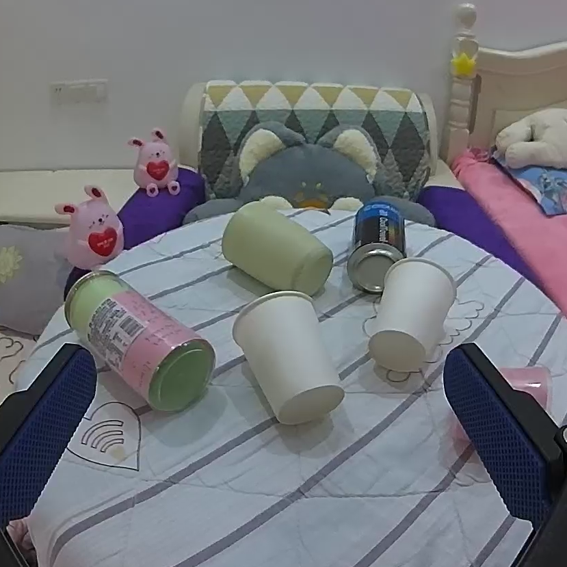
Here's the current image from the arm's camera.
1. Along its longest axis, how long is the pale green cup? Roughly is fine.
120 mm.
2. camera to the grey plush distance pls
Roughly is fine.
1038 mm.
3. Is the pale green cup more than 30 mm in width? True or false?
True.
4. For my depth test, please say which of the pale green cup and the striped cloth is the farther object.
The pale green cup.
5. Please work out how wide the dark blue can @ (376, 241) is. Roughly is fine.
58 mm.
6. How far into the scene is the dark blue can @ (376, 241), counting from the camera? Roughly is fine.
424 mm.
